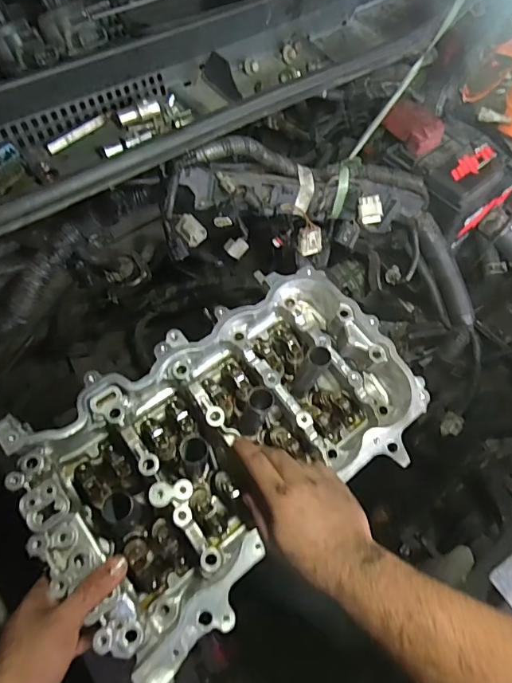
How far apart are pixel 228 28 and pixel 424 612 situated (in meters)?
0.529

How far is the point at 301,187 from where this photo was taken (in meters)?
0.532

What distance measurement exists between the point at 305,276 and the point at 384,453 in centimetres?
22.3

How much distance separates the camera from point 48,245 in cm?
54.2

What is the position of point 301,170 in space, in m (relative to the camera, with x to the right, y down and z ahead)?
(0.054, -0.203, 0.531)

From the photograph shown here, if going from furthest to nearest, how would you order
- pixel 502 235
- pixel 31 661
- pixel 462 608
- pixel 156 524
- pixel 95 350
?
pixel 95 350 > pixel 502 235 > pixel 156 524 > pixel 31 661 > pixel 462 608

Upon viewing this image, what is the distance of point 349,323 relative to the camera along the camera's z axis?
55.3 centimetres

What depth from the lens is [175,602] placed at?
0.460m

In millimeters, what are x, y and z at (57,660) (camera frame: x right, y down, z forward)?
(-149, 239, 363)

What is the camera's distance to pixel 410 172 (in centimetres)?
54.3

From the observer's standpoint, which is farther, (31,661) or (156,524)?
(156,524)

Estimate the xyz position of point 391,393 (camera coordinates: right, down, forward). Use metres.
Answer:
(0.164, 0.062, 0.553)

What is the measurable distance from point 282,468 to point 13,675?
243 millimetres

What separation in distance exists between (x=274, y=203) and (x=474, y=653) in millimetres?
438

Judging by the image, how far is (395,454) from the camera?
0.485 meters

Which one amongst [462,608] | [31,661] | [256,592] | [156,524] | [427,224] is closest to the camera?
[462,608]

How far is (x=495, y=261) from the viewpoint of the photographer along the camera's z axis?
685mm

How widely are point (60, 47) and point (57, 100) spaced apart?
0.041m

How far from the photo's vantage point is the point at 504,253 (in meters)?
0.672

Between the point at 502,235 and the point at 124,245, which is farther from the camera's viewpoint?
the point at 124,245

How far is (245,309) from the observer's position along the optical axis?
0.537 metres

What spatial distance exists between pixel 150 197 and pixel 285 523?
36.6 cm

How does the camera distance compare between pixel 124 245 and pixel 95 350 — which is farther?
pixel 95 350
